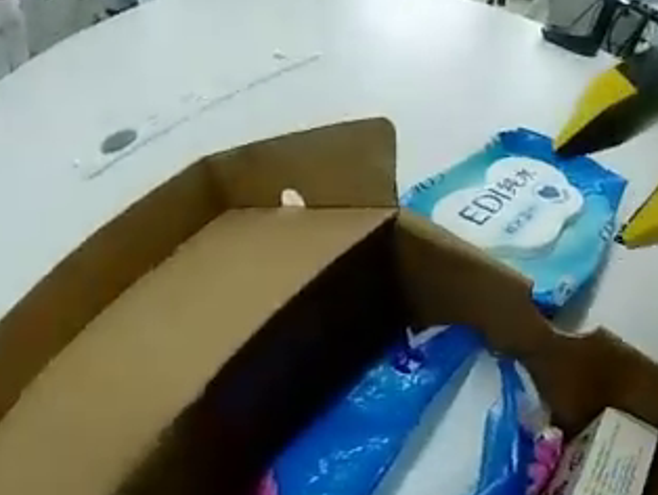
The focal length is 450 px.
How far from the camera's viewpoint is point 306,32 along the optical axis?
1.872 ft

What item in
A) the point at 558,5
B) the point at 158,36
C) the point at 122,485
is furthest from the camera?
the point at 558,5

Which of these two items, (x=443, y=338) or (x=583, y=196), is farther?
(x=583, y=196)

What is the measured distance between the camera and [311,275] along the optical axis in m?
0.15

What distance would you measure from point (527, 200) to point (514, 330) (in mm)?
123

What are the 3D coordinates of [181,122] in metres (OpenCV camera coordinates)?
(-0.151, -0.125, 0.411)

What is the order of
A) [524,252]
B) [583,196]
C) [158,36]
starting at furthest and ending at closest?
1. [158,36]
2. [583,196]
3. [524,252]

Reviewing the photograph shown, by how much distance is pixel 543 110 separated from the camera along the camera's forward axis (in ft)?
1.39

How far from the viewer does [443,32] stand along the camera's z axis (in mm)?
580

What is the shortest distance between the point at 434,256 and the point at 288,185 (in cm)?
9.8

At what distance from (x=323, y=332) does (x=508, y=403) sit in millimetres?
77

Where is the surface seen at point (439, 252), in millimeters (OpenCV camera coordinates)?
(42, 2, 168)

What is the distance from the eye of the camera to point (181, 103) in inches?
17.30

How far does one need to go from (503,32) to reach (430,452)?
26.21 inches

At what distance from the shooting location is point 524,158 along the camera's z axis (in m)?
0.29

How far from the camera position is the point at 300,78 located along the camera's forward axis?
0.46 metres

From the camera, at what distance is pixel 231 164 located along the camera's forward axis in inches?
10.42

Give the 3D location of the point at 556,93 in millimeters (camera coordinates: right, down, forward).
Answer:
(259, -197, 460)

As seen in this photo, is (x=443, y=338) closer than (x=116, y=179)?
Yes

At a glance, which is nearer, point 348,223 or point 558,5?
point 348,223

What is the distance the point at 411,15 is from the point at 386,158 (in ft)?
1.87

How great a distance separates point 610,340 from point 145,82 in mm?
549

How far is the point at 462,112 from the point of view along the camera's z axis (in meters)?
0.41
